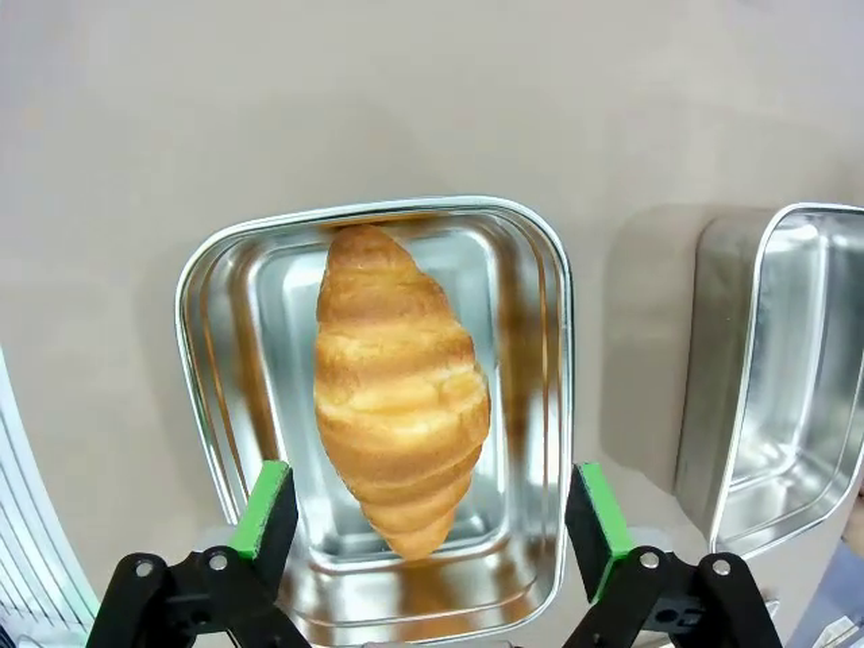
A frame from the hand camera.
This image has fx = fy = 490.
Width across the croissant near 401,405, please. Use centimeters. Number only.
6.4
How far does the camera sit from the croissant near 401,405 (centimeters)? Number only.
16.6
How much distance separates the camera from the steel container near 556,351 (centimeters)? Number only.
16.7
